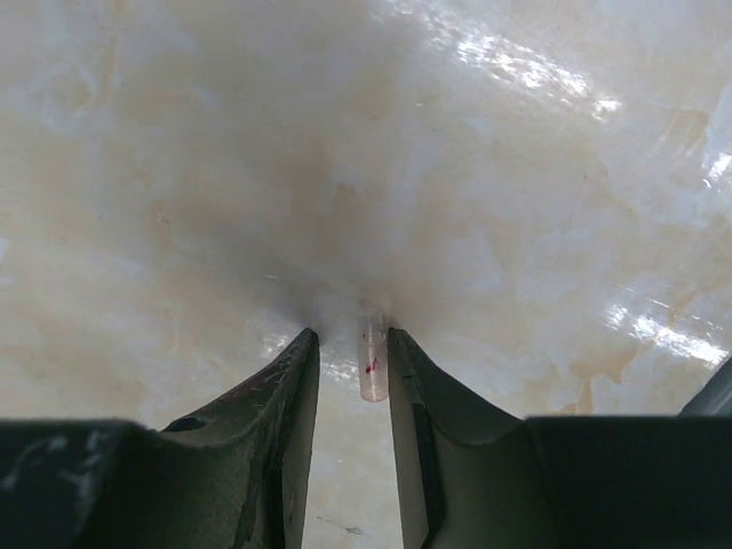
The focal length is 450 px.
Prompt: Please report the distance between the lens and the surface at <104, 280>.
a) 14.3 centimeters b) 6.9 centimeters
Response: a

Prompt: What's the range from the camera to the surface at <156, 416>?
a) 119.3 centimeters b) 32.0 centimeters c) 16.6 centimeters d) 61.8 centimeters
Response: c

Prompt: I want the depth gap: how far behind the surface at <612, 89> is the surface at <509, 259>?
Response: 2.0 centimeters

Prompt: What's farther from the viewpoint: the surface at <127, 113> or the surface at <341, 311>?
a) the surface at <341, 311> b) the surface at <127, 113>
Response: a

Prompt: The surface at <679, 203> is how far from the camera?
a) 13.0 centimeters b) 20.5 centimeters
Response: a

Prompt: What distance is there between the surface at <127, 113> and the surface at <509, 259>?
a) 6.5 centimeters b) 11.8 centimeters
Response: b

